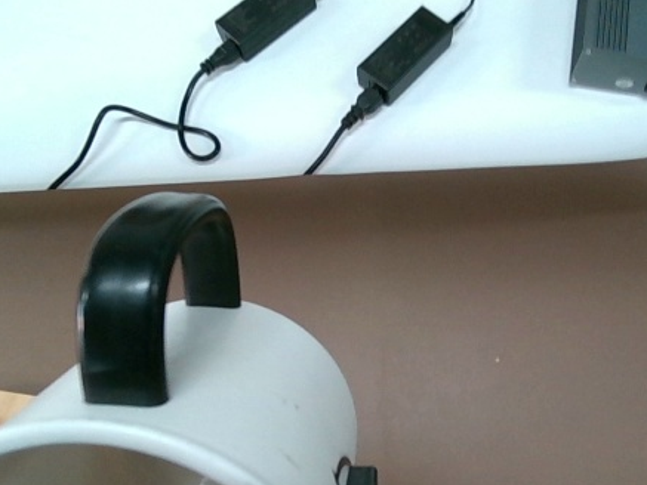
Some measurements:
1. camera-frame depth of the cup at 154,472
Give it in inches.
Approximately 7.5 in.
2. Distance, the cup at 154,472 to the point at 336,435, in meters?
Approximately 0.083 m.
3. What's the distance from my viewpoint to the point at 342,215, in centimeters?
Approximately 56.5 cm.
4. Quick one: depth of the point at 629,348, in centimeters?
Approximately 48.8 cm.
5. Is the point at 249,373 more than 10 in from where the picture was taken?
No.
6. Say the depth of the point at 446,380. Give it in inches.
Approximately 19.5 in.
